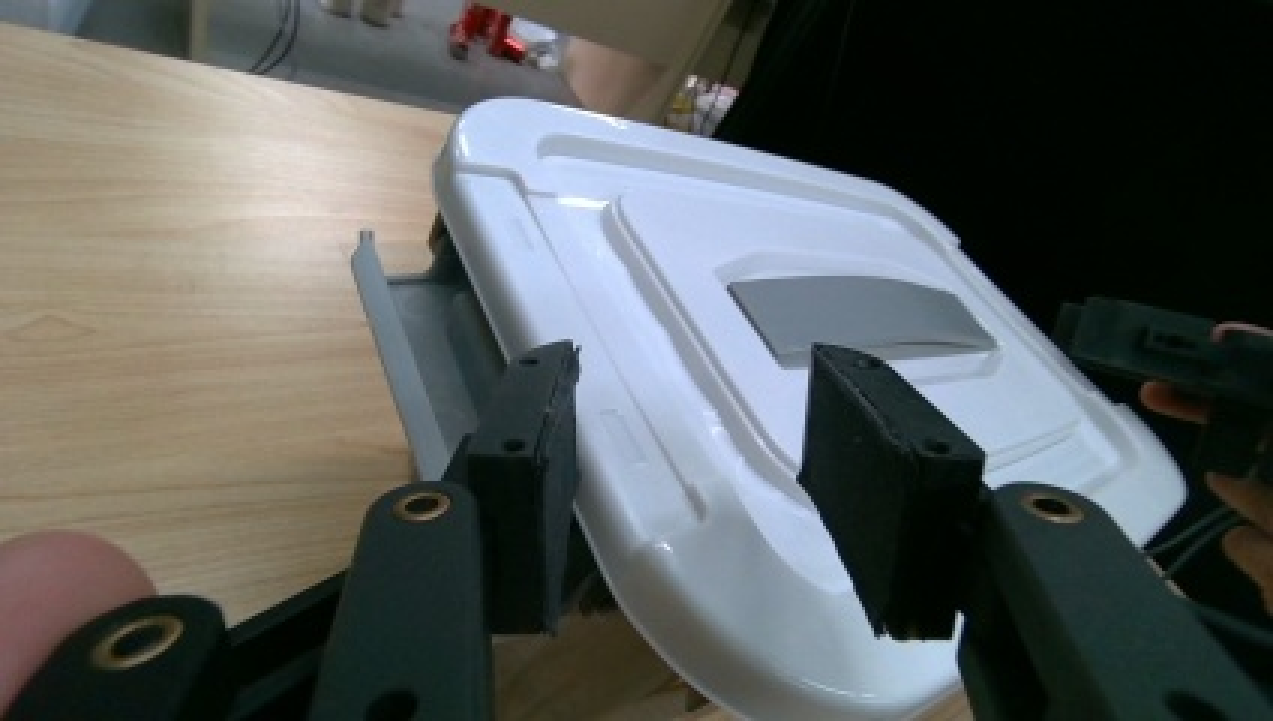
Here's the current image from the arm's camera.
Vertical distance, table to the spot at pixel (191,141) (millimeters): 0
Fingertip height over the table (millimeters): 139
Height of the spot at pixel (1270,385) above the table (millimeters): 165
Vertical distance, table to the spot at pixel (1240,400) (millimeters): 154
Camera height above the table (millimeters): 209
